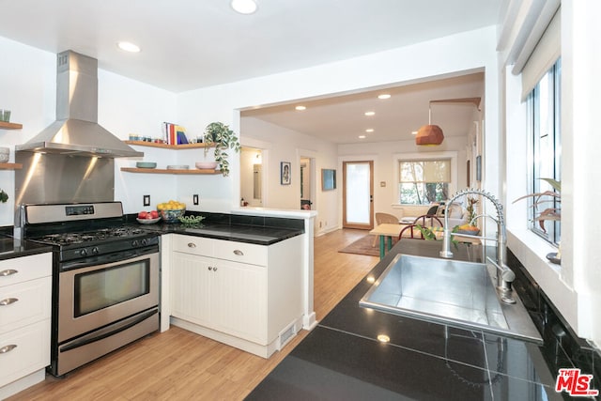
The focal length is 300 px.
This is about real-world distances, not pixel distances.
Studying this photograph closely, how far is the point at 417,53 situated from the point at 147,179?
2.84m

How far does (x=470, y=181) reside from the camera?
5203 mm

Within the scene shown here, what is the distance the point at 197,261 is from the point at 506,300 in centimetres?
218

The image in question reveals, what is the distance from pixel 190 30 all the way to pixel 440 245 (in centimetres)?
227

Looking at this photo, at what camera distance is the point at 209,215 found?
3.28 meters

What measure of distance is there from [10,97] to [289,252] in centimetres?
243

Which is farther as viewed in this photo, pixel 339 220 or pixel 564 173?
pixel 339 220

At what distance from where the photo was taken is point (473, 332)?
33.1 inches

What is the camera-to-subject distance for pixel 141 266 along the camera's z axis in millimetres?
2436

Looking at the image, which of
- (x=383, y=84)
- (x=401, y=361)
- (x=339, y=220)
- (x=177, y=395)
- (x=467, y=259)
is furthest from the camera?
(x=339, y=220)

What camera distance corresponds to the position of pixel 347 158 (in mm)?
8320

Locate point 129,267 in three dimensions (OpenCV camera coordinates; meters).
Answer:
(-1.33, 0.52, 2.33)

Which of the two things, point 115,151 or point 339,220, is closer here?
point 115,151

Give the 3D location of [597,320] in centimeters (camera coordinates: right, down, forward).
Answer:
(66, 27, 66)

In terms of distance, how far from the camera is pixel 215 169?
3.15 meters

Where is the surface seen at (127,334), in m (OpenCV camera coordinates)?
(-1.34, 1.04, 2.31)

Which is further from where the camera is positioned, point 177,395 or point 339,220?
point 339,220

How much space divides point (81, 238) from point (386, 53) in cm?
272

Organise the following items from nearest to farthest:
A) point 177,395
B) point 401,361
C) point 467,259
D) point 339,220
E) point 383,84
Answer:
point 401,361 → point 467,259 → point 177,395 → point 383,84 → point 339,220

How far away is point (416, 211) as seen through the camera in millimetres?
7383

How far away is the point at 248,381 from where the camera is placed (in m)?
2.01

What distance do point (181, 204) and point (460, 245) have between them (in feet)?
8.88

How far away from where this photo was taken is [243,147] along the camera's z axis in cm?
556
